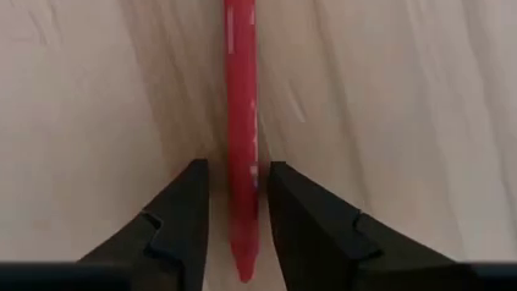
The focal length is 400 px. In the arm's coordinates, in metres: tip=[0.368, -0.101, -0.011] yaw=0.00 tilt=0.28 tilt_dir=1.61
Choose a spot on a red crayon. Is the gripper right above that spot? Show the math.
Red crayon: pixel (240, 95)
Where the gripper would land: (243, 178)
Error right in the image ≈ -0.002 m
Error up in the image ≈ 0.023 m
Image right, in the arm's axes = (cos(yaw), sin(yaw)) = (cos(0.00), sin(0.00)) = (1.000, 0.000)
Image up, in the arm's axes = (-sin(yaw), cos(yaw)) = (0.000, 1.000)
Move = error right × image right + error up × image up = -0.002 × (1.000, 0.000) + 0.023 × (0.000, 1.000) = (-0.002, 0.023) m
New position = tip + move = (0.368, -0.101) + (-0.002, 0.023) = (0.366, -0.078) m
Length of the move = √((-0.002)² + 0.023²) = 0.023 m
Lined up (within 0.02 m)? 0.023 ≥ 0.02, so no
